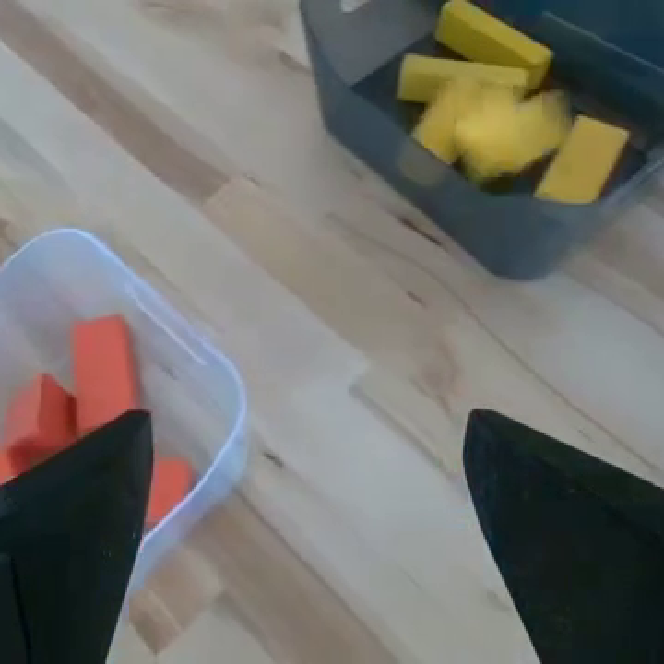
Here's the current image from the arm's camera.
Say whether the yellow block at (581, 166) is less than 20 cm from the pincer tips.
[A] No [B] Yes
A
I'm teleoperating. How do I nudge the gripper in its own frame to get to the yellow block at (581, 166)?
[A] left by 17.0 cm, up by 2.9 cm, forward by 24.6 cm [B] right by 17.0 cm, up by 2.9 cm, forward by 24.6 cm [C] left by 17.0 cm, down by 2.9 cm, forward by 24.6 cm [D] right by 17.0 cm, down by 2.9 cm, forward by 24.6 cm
B
